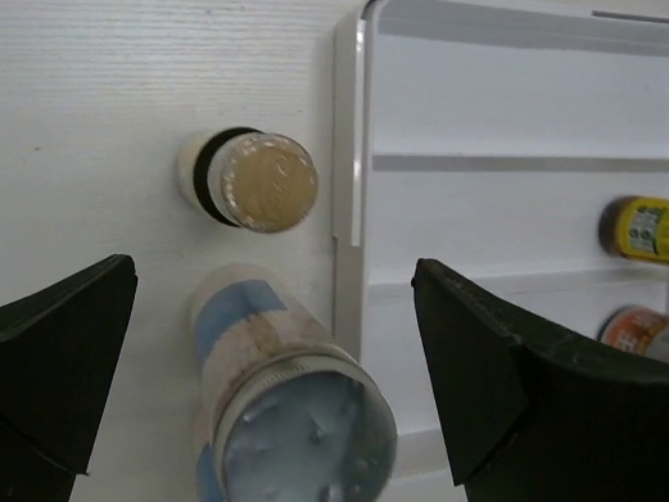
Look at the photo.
<question>Relative to the gripper, how far over to the left or right is the white tray at <495, 118>? I need it in inches. Answer in JSON. Positive means right.</question>
<answer>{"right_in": 5.3}</answer>
<question>Relative to the gripper, how far over to the left or right is the slim yellow bottle at <656, 230>? I need it in inches. Answer in JSON. Positive means right.</question>
<answer>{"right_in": 9.1}</answer>
<question>How far is the white tray at <495, 118> in front of your fingers, counting only the direction they point? I need it in inches. Answer in JSON.</question>
<answer>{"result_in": 6.5}</answer>
<question>What is the depth gap between the gripper fingertips and the slim yellow bottle at <656, 230>, along the approach direction only? I need it in inches. Answer in JSON.</question>
<answer>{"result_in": 4.2}</answer>
